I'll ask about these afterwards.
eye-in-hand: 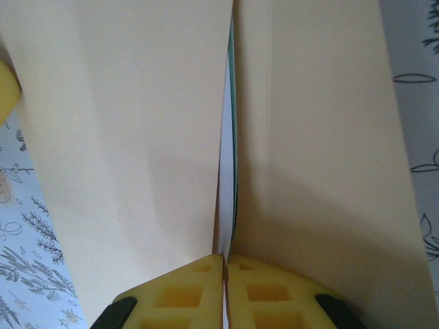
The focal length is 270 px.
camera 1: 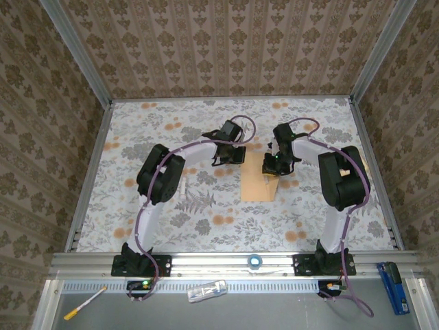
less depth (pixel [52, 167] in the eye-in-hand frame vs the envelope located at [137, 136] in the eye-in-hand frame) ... the envelope located at [137, 136] in the eye-in-hand frame
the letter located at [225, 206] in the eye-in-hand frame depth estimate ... 87 mm
